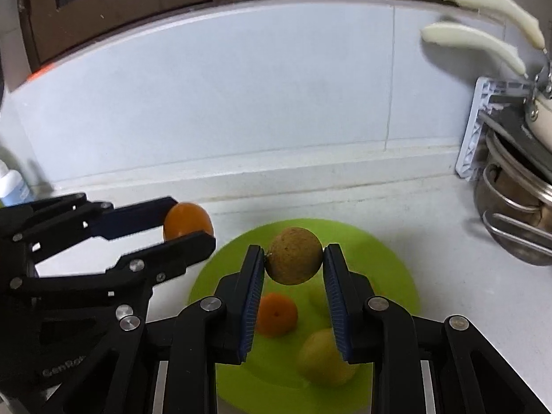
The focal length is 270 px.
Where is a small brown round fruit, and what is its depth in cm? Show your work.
Pixel: (295, 254)
Endpoints: (269, 247), (320, 266)
Size in pixels = √((320 − 269)² + (266 − 247)²) = 54 px
Physical size ≈ 2.4 cm
Distance = focal length × physical size / size in pixels = 270 × 2.4 / 54 = 12.0 cm
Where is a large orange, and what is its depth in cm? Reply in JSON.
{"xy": [187, 218], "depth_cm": 14.4}
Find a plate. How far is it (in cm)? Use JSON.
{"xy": [268, 388], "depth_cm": 17.1}
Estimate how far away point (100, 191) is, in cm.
35.6
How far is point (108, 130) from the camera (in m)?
0.31
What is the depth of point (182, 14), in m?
0.28
